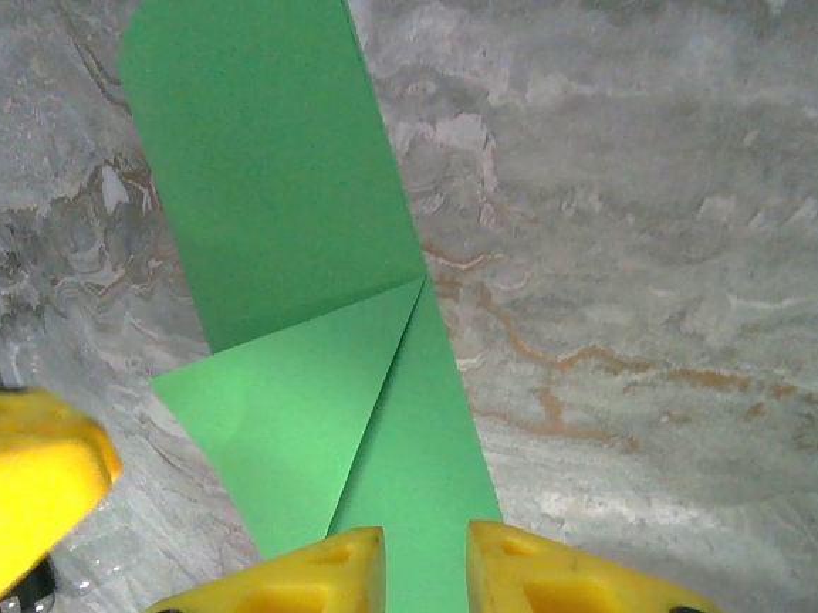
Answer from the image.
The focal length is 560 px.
The axial distance from the jaws to the paper @ (325,410) is 66 mm.
The TCP must translate sideways to align with the paper @ (325,410), by 28 mm to the left.
